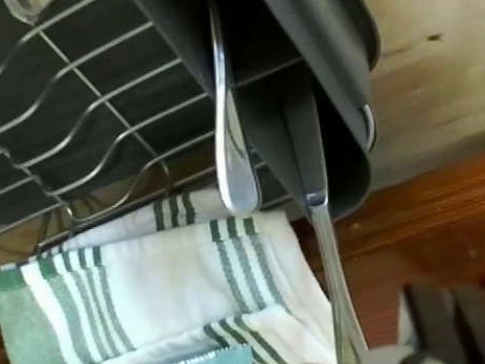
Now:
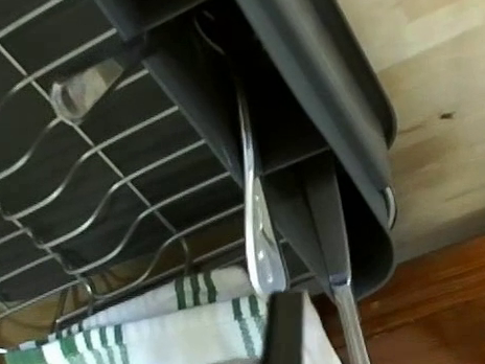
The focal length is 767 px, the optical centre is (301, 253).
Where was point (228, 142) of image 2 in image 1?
[199, 54]
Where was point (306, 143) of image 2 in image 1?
[280, 56]
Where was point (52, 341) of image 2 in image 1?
[32, 262]
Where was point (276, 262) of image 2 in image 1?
[248, 177]
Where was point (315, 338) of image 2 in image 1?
[293, 260]
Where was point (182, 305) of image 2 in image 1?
[160, 227]
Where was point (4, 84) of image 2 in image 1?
out of view
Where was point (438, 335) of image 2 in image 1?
[418, 258]
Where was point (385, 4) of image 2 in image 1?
out of view
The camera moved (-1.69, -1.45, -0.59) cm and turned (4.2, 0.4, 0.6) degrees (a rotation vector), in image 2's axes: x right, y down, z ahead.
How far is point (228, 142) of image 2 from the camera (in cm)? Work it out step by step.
Match in image 1: (199, 54)
Lens distortion: small
Corrected for the turn = (199, 54) rotated by (-4.2, -0.4, -0.6) degrees = (193, 114)
Disparity in x = 193 - 228 = -35 px
Pixels from centre = 193 - 301 = -108 px
Depth = (focal length * move right - pixels from centre * move ahead) / disparity = (767 * (-1.69) - (-108) * (-0.59)) / (-35) = (-1296.23 - 63.72) / (-35) = -1359.95 / (-35) = 38.9 cm
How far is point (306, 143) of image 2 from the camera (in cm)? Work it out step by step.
Match in image 1: (280, 56)
Lens distortion: small
Corrected for the turn = (280, 56) rotated by (-4.2, -0.4, -0.6) degrees = (273, 115)
Disparity in x = 273 - 306 = -33 px
Pixels from centre = 273 - 301 = -28 px
Depth = (focal length * move right - pixels from centre * move ahead) / disparity = (767 * (-1.69) - (-28) * (-0.59)) / (-33) = (-1296.23 - 16.52) / (-33) = -1312.75 / (-33) = 39.8 cm
